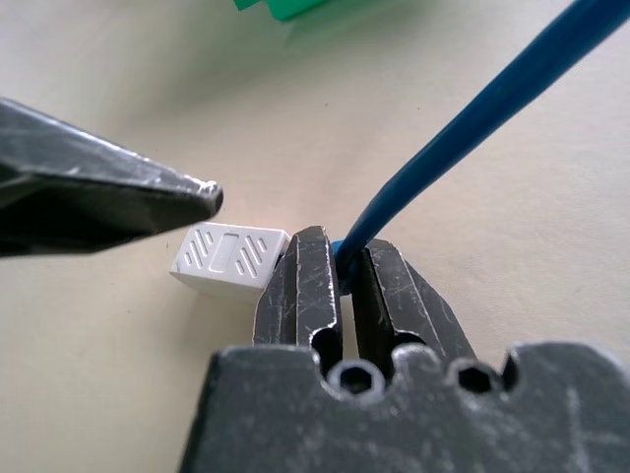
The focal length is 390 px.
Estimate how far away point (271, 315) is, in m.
0.067
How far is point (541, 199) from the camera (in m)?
0.112
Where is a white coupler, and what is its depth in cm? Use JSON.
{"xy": [230, 258], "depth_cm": 12.4}
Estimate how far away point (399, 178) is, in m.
0.068
